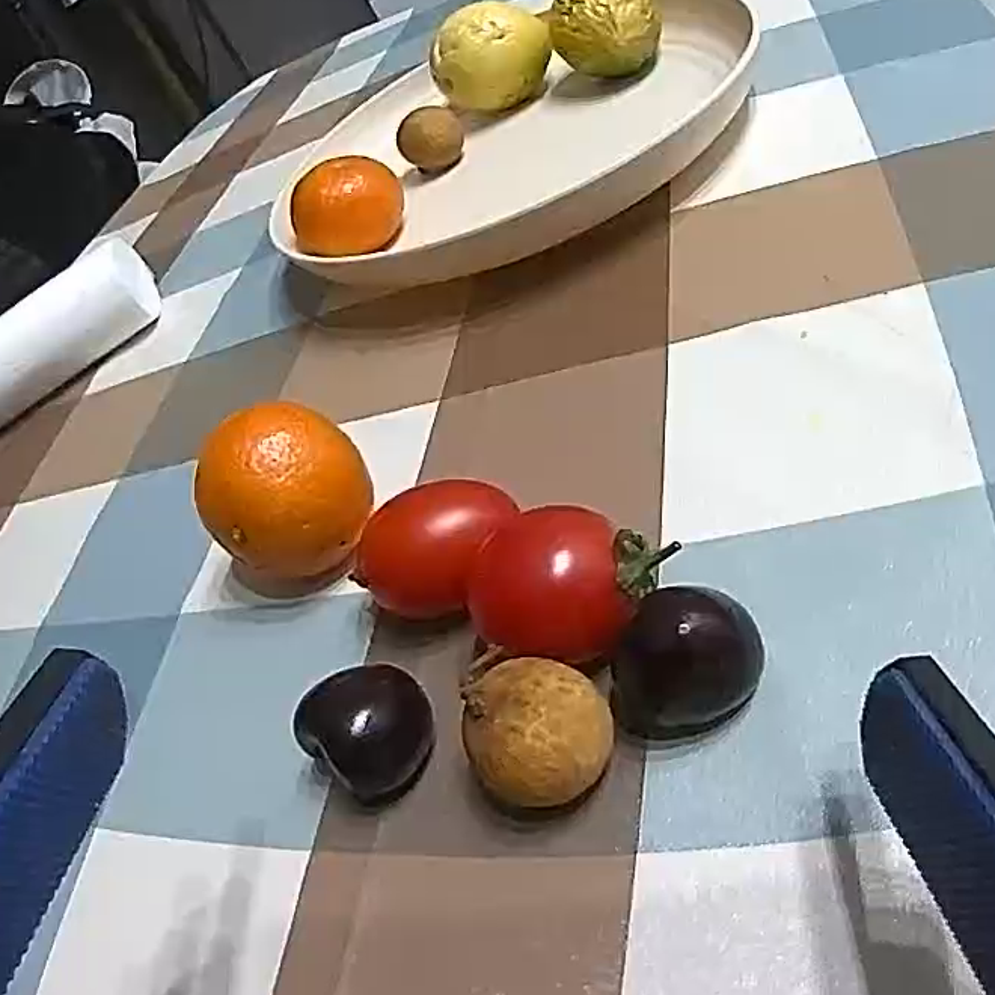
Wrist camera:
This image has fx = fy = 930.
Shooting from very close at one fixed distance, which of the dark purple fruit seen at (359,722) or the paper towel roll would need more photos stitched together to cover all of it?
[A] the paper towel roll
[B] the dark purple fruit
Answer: [A] the paper towel roll
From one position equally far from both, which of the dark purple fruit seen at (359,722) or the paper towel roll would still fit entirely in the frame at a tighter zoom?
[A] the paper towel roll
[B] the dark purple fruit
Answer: [B] the dark purple fruit
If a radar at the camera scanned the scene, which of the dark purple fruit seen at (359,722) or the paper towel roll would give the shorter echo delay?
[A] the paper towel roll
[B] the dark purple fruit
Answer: [B] the dark purple fruit
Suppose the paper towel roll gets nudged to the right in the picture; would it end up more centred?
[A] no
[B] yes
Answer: [B] yes
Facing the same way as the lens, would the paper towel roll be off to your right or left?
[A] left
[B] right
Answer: [A] left
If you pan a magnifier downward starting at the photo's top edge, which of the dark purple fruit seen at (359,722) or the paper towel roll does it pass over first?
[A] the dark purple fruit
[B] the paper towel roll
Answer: [B] the paper towel roll
